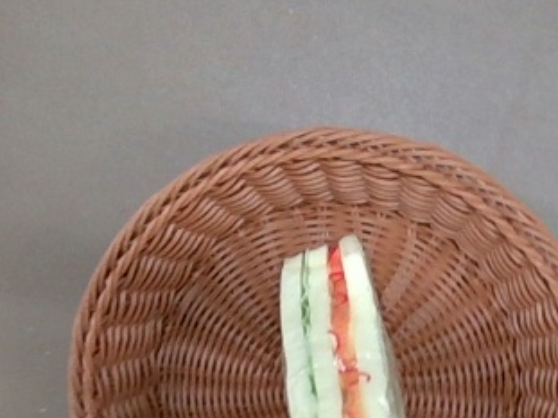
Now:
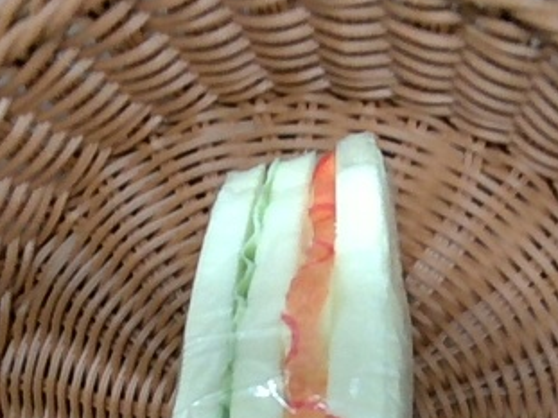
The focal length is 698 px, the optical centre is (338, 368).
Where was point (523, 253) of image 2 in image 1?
[441, 280]
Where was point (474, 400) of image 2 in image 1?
[422, 359]
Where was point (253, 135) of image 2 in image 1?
[294, 226]
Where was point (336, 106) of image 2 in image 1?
[337, 208]
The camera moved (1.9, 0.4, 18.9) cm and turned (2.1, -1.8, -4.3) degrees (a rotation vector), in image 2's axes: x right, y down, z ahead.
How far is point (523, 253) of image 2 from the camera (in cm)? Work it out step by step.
In image 1: (441, 280)
Lens distortion: small
With the camera's turn undone = (441, 280) rotated by (-2.1, 1.8, 4.3) degrees = (468, 314)
Disparity in y = 314 - 253 = 61 px
Pixels from centre = 314 - 368 = -54 px
Depth = (focal length × move down - pixels from centre × move ahead) / disparity = (698 × 0.4 - (-54) × 18.9) / 61 = (279.2 - (-1020.6)) / 61 = 1299.8 / 61 = 21.3 cm
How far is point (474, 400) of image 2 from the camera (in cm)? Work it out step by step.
In image 1: (422, 359)
Lens distortion: small
With the camera's turn undone = (422, 359) rotated by (-2.1, 1.8, 4.3) degrees = (444, 392)
Disparity in x = 444 - 474 = -30 px
Pixels from centre = 444 - 338 = 106 px
Depth = (focal length × move right - pixels from centre × move ahead) / disparity = (698 × 1.9 - 106 × 18.9) / (-30) = (1326.2 - 2003.4) / (-30) = -677.2 / (-30) = 22.6 cm
